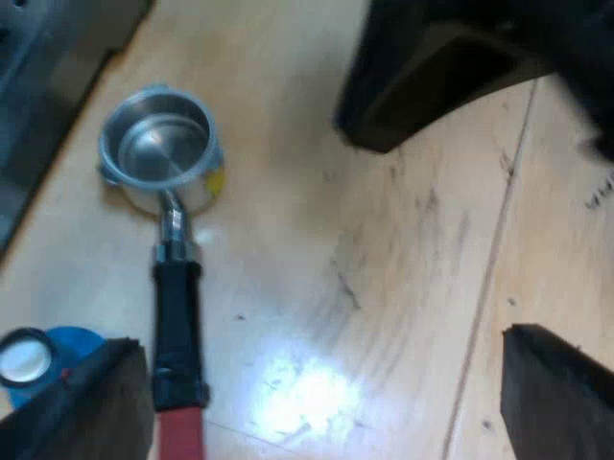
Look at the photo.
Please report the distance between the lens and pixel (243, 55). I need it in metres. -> 0.360 meters
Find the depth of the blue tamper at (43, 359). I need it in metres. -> 0.223 meters
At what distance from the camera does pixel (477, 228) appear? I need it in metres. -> 0.341 meters
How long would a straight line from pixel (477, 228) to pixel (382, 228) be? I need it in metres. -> 0.057 meters
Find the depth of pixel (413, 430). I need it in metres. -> 0.298 meters
